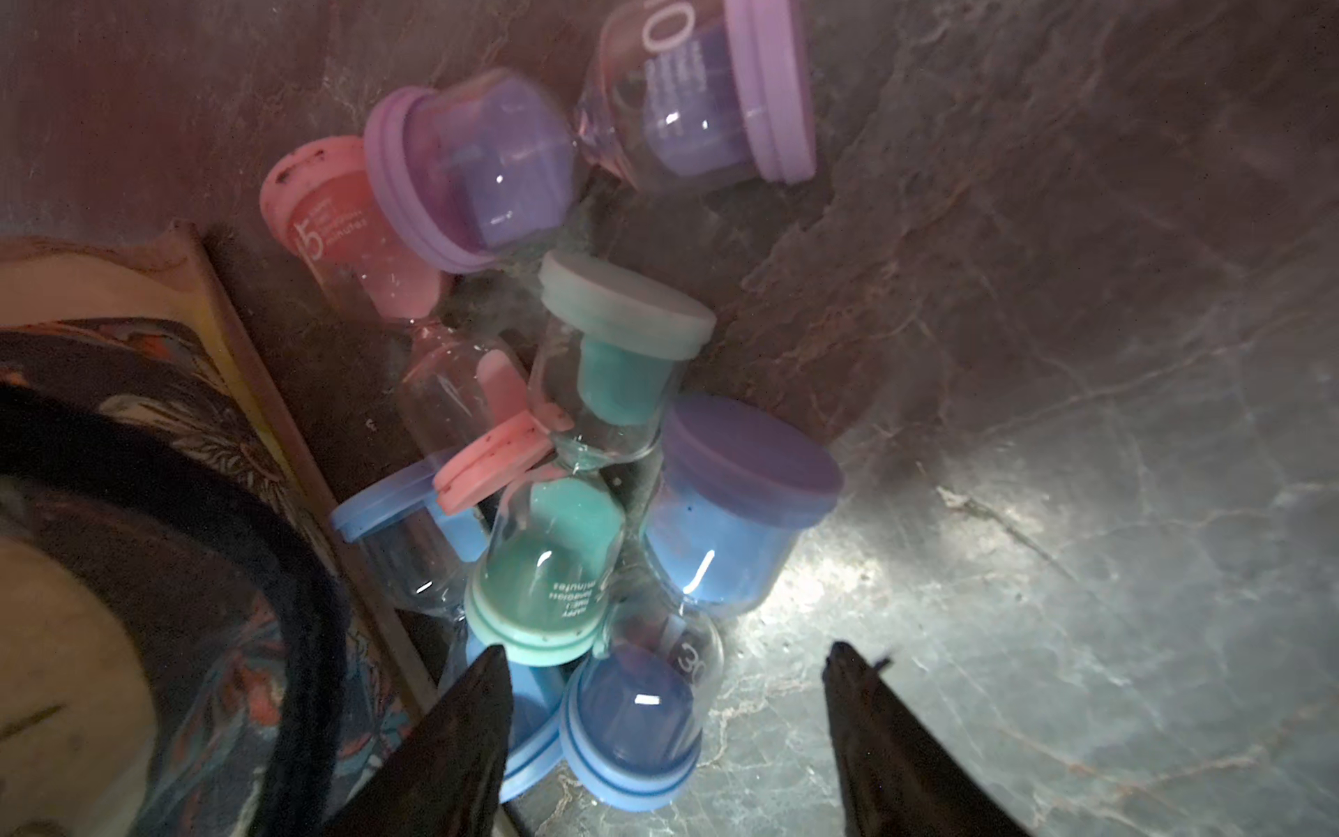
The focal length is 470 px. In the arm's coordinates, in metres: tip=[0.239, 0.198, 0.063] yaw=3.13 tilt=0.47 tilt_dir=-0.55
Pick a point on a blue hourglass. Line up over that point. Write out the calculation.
Blue hourglass: pixel (637, 717)
Spot straight below the gripper: (699, 615)
Offset right in the image ~ -0.018 m
Offset up in the image ~ -0.034 m
Image right, in the arm's axes = (cos(yaw), sin(yaw)) = (cos(3.13), sin(3.13)) = (-1.000, 0.012)
Image up, in the arm's axes = (-sin(yaw), cos(yaw)) = (-0.012, -1.000)
Move = offset right * image right + offset up * image up = -0.018 * (-1.000, 0.012) + (-0.034) * (-0.012, -1.000) = (0.018, 0.034) m
Goal = tip + move = (0.239, 0.198) + (0.018, 0.034) = (0.257, 0.232) m
Length of the move = sqrt(0.018**2 + 0.034**2) = 0.038 m
Lined up to begin with (within 0.02 m)? 0.038 >= 0.02, so no
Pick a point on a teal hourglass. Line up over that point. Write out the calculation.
Teal hourglass: pixel (551, 579)
Spot straight below the gripper: (699, 615)
Offset right in the image ~ -0.044 m
Offset up in the image ~ -0.003 m
Image right, in the arm's axes = (cos(yaw), sin(yaw)) = (cos(3.13), sin(3.13)) = (-1.000, 0.012)
Image up, in the arm's axes = (-sin(yaw), cos(yaw)) = (-0.012, -1.000)
Move = offset right * image right + offset up * image up = -0.044 * (-1.000, 0.012) + (-0.003) * (-0.012, -1.000) = (0.044, 0.002) m
Goal = tip + move = (0.239, 0.198) + (0.044, 0.002) = (0.283, 0.200) m
Length of the move = sqrt(0.044**2 + 0.002**2) = 0.044 m
Lined up to begin with (within 0.02 m)? 0.044 >= 0.02, so no
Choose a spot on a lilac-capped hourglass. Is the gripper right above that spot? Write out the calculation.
Lilac-capped hourglass: pixel (731, 522)
Spot straight below the gripper: (699, 615)
Offset right in the image ~ 0.009 m
Offset up in the image ~ 0.027 m
Image right, in the arm's axes = (cos(yaw), sin(yaw)) = (cos(3.13), sin(3.13)) = (-1.000, 0.012)
Image up, in the arm's axes = (-sin(yaw), cos(yaw)) = (-0.012, -1.000)
Move = offset right * image right + offset up * image up = 0.009 * (-1.000, 0.012) + 0.027 * (-0.012, -1.000) = (-0.009, -0.027) m
Goal = tip + move = (0.239, 0.198) + (-0.009, -0.027) = (0.230, 0.171) m
Length of the move = sqrt((-0.009)**2 + (-0.027)**2) = 0.028 m
Lined up (within 0.02 m)? 0.028 >= 0.02, so no
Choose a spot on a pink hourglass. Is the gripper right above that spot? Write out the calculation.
Pink hourglass: pixel (340, 232)
Spot straight below the gripper: (699, 615)
Offset right in the image ~ -0.105 m
Offset up in the image ~ 0.086 m
Image right, in the arm's axes = (cos(yaw), sin(yaw)) = (cos(3.13), sin(3.13)) = (-1.000, 0.012)
Image up, in the arm's axes = (-sin(yaw), cos(yaw)) = (-0.012, -1.000)
Move = offset right * image right + offset up * image up = -0.105 * (-1.000, 0.012) + 0.086 * (-0.012, -1.000) = (0.104, -0.087) m
Goal = tip + move = (0.239, 0.198) + (0.104, -0.087) = (0.343, 0.111) m
Length of the move = sqrt(0.104**2 + (-0.087)**2) = 0.136 m
Lined up (within 0.02 m)? 0.136 >= 0.02, so no
